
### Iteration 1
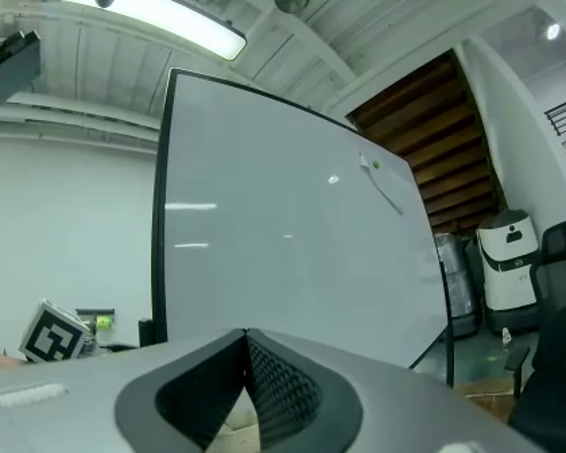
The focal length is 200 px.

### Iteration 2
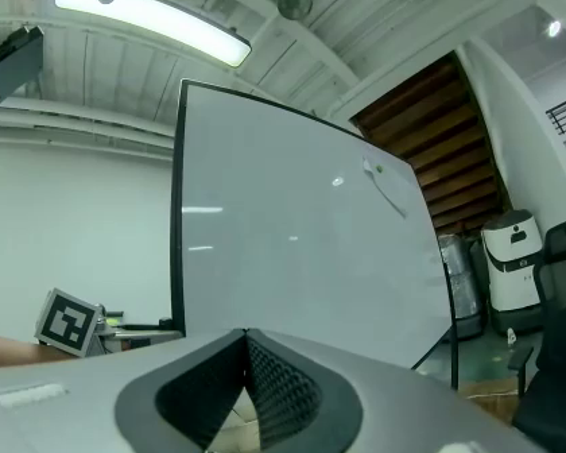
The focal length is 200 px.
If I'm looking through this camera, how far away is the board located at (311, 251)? 46.1 cm
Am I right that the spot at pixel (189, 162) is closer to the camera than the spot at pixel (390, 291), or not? Yep
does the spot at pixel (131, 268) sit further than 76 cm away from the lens Yep
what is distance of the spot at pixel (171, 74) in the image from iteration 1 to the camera 38.5 cm
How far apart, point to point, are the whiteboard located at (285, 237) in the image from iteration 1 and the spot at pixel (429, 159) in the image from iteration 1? 260.3 cm
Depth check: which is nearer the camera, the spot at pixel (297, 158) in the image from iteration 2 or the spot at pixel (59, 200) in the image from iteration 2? The spot at pixel (297, 158) in the image from iteration 2
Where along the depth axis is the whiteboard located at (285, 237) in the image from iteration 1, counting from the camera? 41.3 cm
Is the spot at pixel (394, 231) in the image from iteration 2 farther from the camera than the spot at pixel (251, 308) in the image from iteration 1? Yep
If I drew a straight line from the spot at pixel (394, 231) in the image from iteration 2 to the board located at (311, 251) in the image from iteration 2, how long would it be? 43.3 cm
